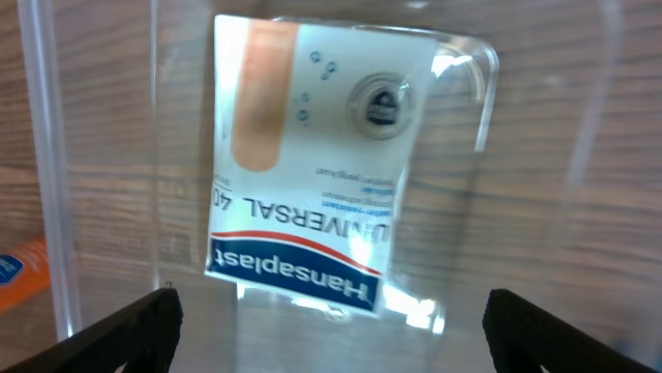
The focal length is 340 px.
Say whether the arm needs to shift left or right to align with the container @ (530, 218). right
What's the approach-axis offset to the container @ (530, 218) from the fingertips? Roughly is fine. 7 cm
